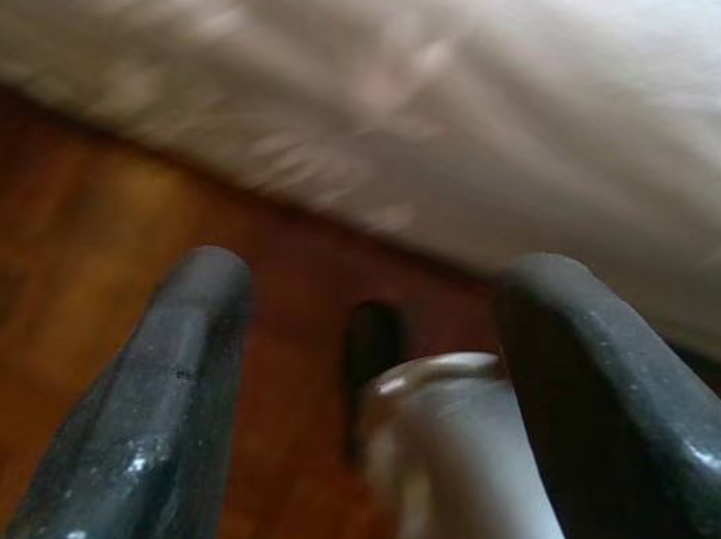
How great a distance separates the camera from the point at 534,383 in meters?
0.089

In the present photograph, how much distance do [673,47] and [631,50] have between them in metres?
0.018

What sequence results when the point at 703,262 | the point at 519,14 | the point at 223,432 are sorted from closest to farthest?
the point at 223,432 < the point at 519,14 < the point at 703,262

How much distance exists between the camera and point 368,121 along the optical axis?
28.1cm

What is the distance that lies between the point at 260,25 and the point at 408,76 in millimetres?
77

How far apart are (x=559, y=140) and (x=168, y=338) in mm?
239

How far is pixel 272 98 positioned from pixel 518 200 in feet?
0.475

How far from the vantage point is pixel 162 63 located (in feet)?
0.976

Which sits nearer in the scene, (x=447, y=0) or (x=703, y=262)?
(x=447, y=0)

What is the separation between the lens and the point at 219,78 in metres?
0.297

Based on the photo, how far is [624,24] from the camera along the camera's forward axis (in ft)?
0.791

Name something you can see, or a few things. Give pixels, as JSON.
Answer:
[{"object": "wooden floor", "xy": [15, 274]}]

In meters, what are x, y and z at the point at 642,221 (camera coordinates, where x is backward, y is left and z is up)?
(-0.282, -0.140, 0.024)

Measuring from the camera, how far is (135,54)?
0.975 feet

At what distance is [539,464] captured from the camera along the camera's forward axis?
0.291ft

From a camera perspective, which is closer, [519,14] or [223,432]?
[223,432]

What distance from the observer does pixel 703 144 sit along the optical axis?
0.823 ft

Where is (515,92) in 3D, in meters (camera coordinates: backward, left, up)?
(-0.255, -0.071, 0.082)
